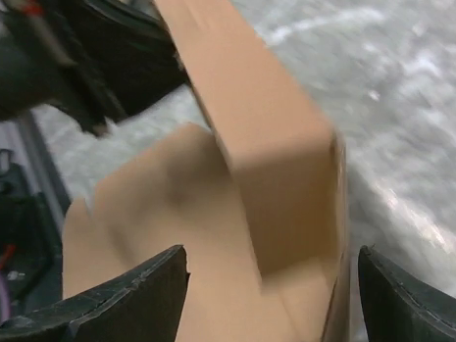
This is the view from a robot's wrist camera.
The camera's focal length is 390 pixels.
<question>Straight-line distance, gripper fingertips to the box at (248, 194)? A rough figure will do.</question>
<answer>5 cm</answer>
